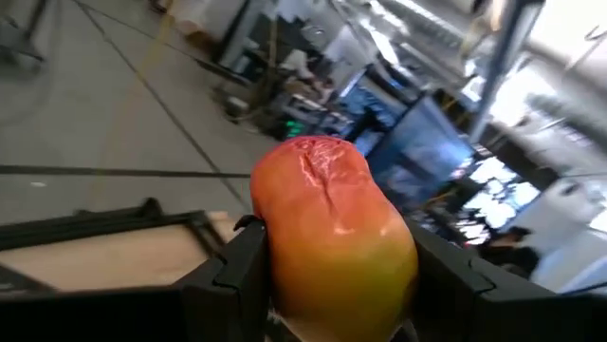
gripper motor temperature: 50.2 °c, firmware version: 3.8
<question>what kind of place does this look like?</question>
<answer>a workshop or lab</answer>
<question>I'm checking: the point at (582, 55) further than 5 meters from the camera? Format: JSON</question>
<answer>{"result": false}</answer>
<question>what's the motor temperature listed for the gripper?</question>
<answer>50.2 °c</answer>
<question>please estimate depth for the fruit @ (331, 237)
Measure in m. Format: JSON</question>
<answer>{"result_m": 0.08}</answer>
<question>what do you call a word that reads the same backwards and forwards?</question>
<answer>it's called a palindrome.</answer>
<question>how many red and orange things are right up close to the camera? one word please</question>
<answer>one</answer>
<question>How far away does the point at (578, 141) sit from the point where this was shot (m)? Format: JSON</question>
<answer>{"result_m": 3.48}</answer>
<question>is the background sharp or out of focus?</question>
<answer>out of focus</answer>
